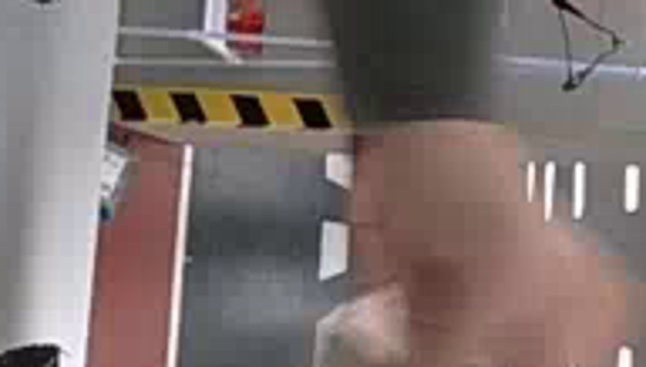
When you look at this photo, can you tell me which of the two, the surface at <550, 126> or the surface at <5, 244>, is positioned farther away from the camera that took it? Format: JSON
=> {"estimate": "surface at <550, 126>"}
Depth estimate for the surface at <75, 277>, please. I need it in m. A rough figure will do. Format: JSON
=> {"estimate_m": 0.6}
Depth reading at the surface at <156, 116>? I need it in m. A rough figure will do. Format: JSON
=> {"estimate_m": 2.2}
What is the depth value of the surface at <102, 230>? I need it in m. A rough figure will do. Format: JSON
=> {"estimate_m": 2.4}
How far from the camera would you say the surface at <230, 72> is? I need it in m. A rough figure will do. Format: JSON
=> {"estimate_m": 2.1}
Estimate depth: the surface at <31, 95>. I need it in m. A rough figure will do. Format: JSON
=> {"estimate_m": 0.5}
